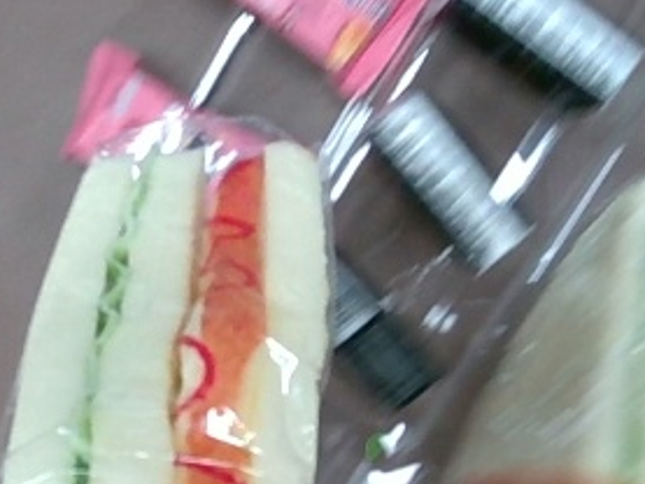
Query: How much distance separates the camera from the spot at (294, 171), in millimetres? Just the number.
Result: 192
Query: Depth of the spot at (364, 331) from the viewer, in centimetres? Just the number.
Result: 37.2
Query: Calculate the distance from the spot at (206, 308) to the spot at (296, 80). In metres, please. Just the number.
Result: 0.360
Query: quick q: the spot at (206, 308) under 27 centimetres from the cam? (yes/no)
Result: yes
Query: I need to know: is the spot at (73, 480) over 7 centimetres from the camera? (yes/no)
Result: yes
